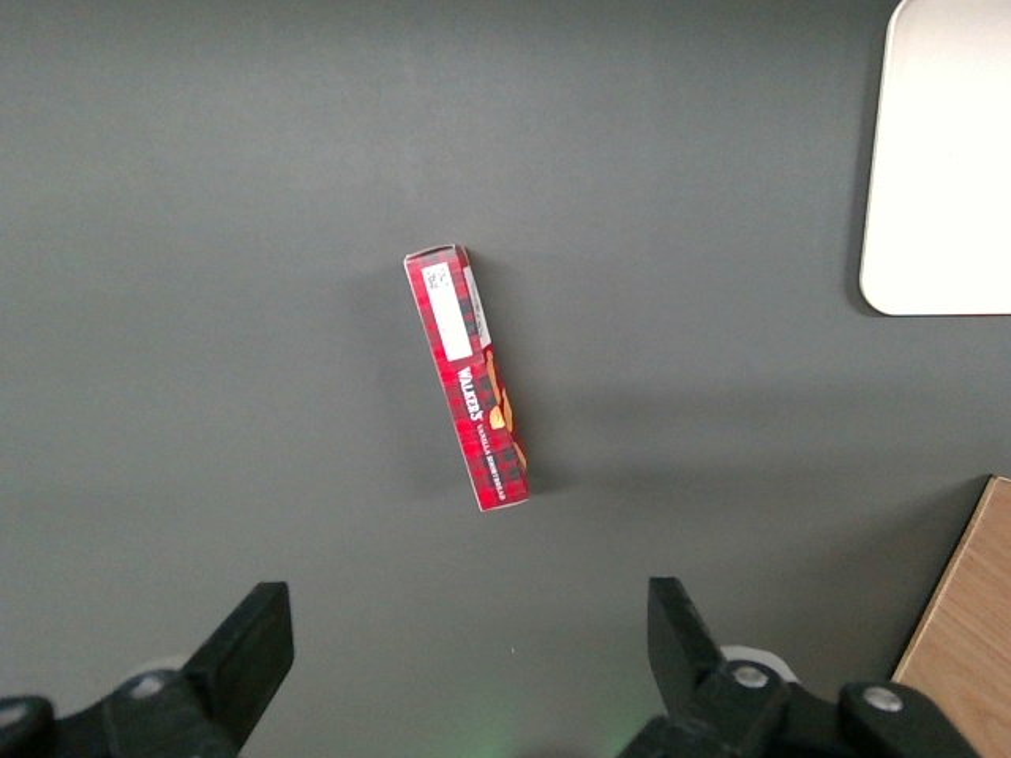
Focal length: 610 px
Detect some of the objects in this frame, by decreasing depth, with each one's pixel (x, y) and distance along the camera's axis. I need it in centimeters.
white plastic tray: [937, 237], 53.3 cm
red plaid box: [449, 307], 46.8 cm

